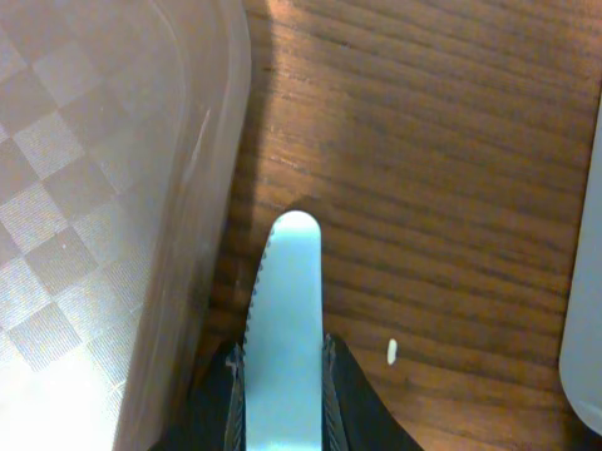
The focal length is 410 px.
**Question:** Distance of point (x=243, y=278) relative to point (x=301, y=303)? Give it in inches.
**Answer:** ~0.6 in

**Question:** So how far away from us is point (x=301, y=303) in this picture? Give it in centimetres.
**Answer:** Close to 9.7 cm.

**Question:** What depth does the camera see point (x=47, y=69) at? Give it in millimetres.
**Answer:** Roughly 96 mm.

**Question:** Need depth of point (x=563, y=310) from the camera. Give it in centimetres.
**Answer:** Roughly 11.2 cm.

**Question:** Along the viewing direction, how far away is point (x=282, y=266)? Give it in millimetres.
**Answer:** Point (x=282, y=266) sits about 99 mm away.

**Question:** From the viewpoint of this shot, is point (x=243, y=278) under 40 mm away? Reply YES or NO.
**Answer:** NO

